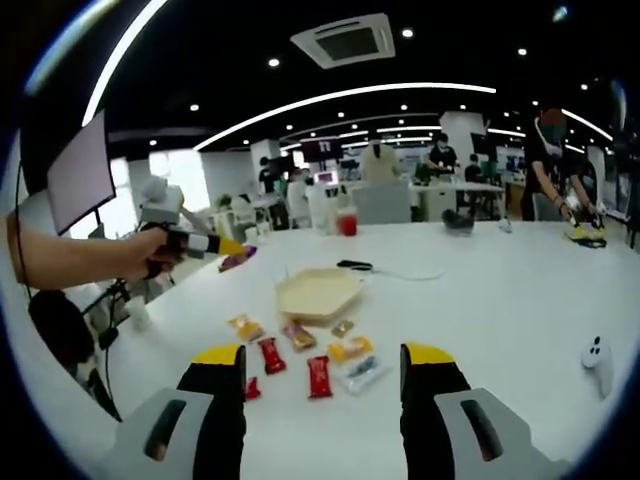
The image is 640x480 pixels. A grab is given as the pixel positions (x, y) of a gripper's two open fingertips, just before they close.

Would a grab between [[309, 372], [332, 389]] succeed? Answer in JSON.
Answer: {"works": false, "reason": "too_narrow"}

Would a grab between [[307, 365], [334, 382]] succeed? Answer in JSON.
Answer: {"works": false, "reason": "slips"}

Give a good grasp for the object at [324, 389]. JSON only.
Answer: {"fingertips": [[304, 377], [335, 372]]}

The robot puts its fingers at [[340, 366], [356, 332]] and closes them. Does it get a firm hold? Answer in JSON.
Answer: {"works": false, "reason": "slips"}

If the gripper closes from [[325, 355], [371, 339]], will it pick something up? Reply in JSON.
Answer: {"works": true}

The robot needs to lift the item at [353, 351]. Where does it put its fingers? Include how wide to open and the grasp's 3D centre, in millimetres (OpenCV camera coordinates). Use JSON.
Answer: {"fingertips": [[325, 354], [374, 344]], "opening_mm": 85, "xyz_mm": [44, 172, 326]}

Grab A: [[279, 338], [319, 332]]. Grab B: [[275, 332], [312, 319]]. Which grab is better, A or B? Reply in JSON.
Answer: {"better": "A", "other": "slips"}

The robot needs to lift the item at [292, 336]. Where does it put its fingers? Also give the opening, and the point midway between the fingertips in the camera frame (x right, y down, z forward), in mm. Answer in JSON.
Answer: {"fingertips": [[285, 341], [310, 330]], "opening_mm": 54, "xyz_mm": [-50, 169, 382]}

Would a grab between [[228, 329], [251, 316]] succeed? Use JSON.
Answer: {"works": true}

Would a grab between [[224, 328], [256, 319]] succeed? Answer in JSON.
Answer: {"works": true}

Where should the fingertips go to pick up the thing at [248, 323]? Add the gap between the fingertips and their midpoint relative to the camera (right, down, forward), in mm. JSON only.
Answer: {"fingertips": [[234, 330], [253, 320]], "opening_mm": 51, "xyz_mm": [-181, 174, 431]}

